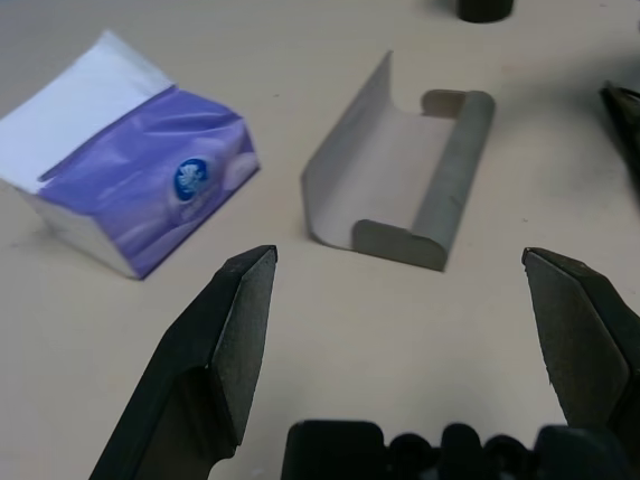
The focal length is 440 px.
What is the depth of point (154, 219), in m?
0.250
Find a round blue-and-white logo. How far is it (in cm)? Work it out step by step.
Pixel: (193, 173)
Endpoints: (175, 192), (205, 162)
Apparent size = √((205 − 175)² + (192 − 162)²) = 42 px
True size ≈ 2.6 cm
Depth = focal length × true size ÷ apparent size = 440 × 2.6 ÷ 42 = 27.2 cm
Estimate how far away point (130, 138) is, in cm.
25.9
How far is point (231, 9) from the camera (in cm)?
59.3
